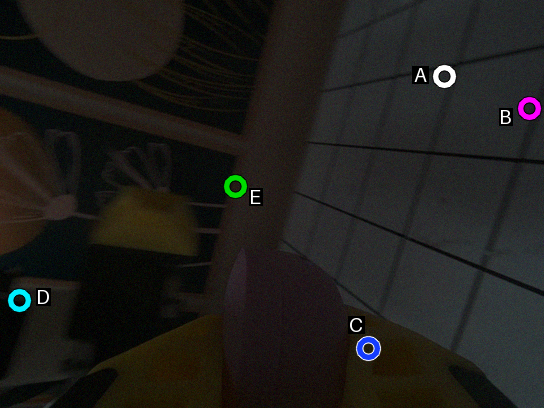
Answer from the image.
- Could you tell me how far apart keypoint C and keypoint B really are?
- Somewhere around 12.7 inches.
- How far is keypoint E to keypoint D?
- Around 21.2 inches.
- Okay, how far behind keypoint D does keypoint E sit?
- That's about 20.8 inches.
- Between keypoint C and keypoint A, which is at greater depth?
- Keypoint A is the more distant one.
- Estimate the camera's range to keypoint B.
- Its depth is about 11.4 inches.
